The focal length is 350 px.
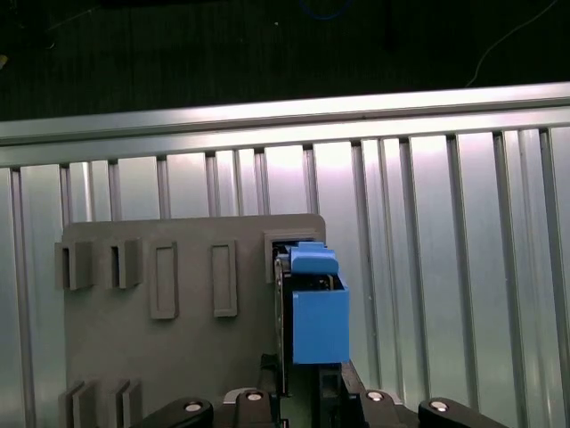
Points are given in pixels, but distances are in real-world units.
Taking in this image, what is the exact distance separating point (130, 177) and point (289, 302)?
8.32 inches

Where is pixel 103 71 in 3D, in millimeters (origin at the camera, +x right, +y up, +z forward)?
(-562, 453, 1079)

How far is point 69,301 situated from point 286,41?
3.420ft

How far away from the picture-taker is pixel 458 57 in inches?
44.08

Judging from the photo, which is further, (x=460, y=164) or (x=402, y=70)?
(x=402, y=70)

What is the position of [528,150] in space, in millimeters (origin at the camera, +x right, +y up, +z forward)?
(203, 57, 291)

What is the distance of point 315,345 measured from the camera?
0.388ft

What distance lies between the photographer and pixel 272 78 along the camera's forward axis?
1091 millimetres

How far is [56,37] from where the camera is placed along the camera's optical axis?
1.078 m

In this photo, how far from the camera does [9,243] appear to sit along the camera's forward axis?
27.8 cm

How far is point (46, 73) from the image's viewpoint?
107.6 cm

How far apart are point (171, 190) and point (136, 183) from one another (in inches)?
1.12

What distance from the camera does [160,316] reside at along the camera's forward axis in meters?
0.264

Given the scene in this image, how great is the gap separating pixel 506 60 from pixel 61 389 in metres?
1.394

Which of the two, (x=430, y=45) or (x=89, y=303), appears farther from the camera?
(x=430, y=45)

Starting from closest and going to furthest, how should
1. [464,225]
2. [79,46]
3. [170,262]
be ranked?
[170,262] → [464,225] → [79,46]

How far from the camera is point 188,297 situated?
0.894ft

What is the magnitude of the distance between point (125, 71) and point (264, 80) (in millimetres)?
433

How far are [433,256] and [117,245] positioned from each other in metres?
0.250

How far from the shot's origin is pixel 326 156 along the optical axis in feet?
0.941

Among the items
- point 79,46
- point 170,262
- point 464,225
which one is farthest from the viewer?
point 79,46

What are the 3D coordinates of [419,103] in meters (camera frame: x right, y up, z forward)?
(0.109, 0.094, 0.287)
